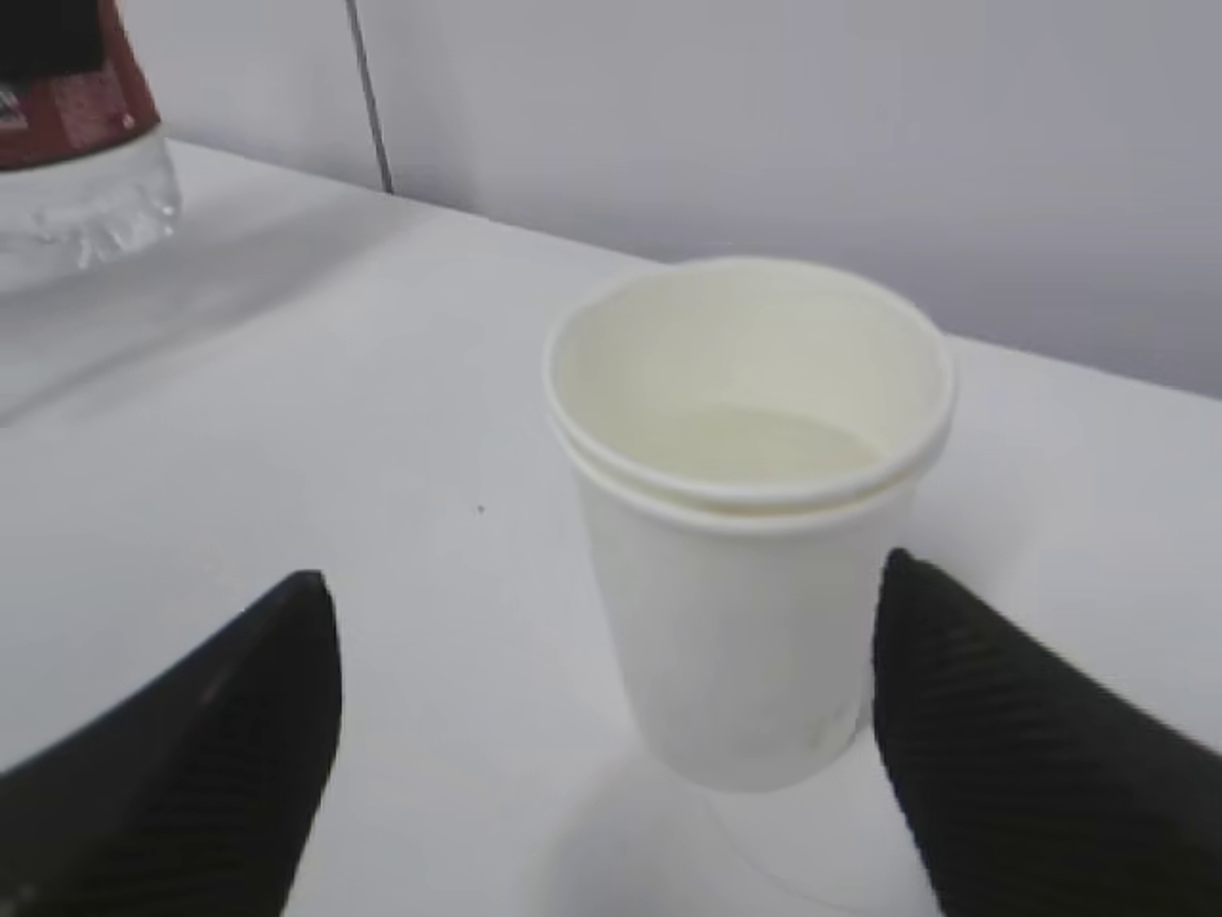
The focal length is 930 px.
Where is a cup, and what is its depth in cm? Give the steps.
Position in the image: (753, 409)
Edge pixels: (716, 261), (848, 741)
Span in pixels = sqrt((848 - 716)^2 + (741 - 261)^2) = 498 px
True span: about 10.9 cm
Depth = focal length * true span / span in pixels = 930 * 10.9 / 498 = 20.4 cm
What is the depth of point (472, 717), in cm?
22.3
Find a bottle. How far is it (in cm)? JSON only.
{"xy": [90, 195], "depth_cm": 34.7}
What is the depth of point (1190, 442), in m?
0.283
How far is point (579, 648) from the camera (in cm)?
23.6
